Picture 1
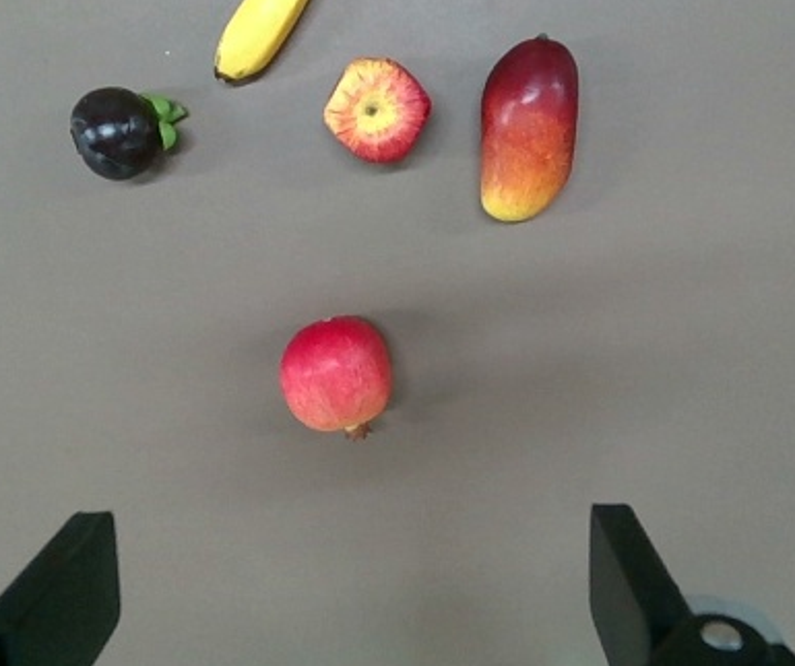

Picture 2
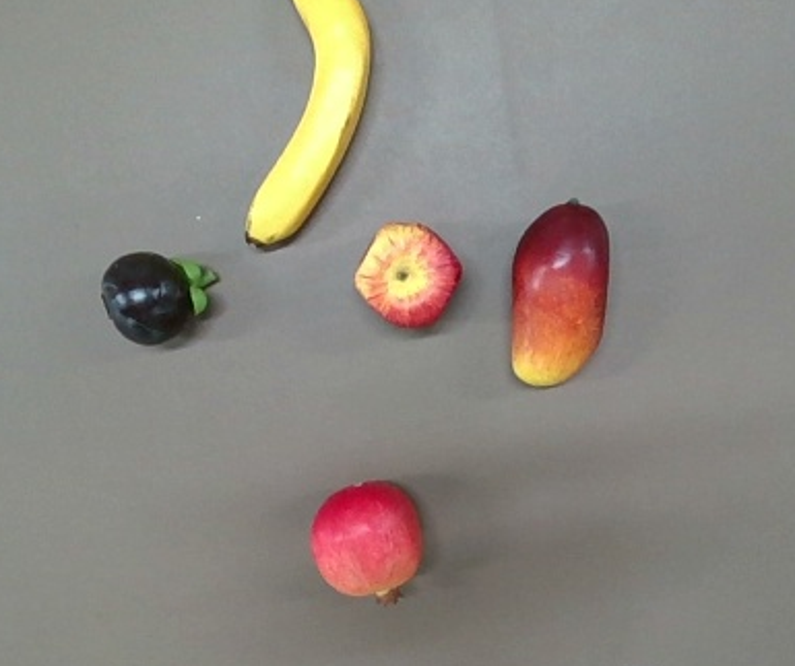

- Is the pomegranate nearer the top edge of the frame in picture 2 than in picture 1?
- no
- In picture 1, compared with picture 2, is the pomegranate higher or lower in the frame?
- higher
